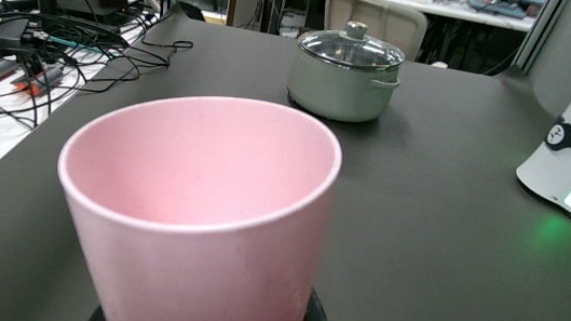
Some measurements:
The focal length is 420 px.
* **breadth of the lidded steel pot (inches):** 9.1
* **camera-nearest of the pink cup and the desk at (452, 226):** pink cup
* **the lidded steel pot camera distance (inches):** 33.7
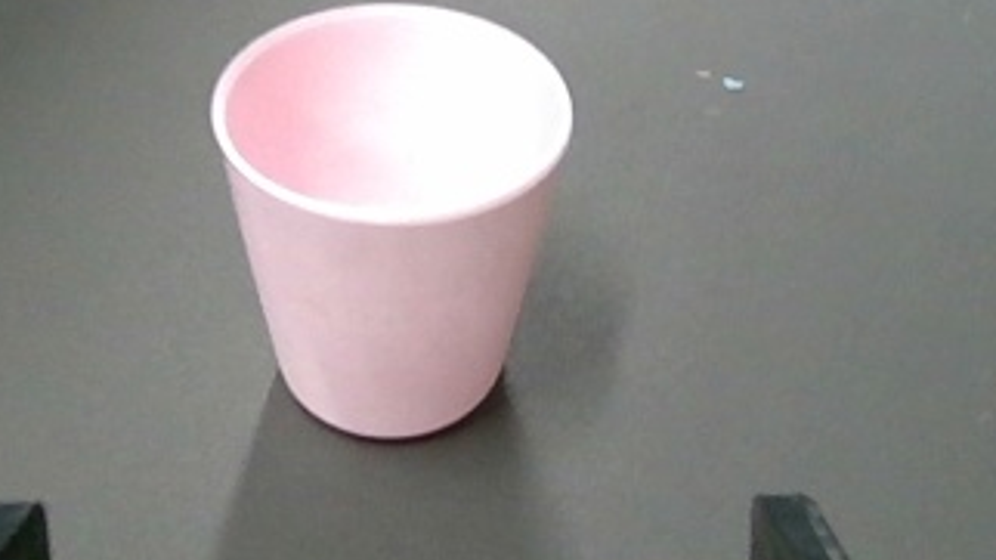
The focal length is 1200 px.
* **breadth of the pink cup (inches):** 2.7
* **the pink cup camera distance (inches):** 9.1
